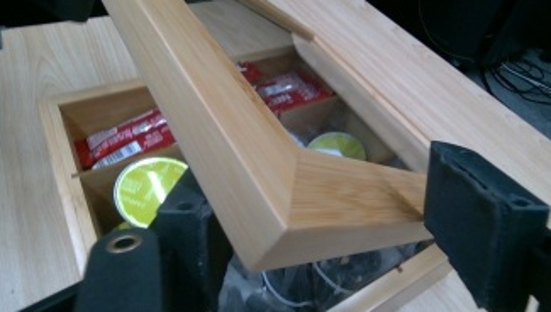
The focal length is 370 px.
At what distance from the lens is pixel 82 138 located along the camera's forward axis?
290 mm

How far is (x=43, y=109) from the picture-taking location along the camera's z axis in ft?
0.85

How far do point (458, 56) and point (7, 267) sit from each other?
1.71 metres

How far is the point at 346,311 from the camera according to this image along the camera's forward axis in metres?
0.19

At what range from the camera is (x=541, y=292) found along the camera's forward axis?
0.07m

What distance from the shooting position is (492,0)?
4.417 feet

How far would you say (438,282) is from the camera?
0.28 m

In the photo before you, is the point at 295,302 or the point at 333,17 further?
the point at 333,17

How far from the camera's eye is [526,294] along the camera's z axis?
2.73 inches

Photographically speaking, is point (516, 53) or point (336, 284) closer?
point (336, 284)

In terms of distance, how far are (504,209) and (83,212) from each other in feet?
0.68

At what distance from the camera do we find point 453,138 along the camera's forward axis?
396 mm

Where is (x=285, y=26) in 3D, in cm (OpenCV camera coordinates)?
(1.0, -11.8, 33.0)

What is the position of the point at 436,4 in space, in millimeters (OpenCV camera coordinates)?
(683, -643, 1488)

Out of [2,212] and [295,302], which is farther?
[2,212]

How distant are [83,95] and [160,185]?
3.87 inches

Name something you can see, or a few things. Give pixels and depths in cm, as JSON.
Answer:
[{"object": "yellow-green capsule", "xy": [151, 185], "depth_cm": 23.0}]

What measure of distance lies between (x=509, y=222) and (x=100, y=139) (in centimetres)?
28.1
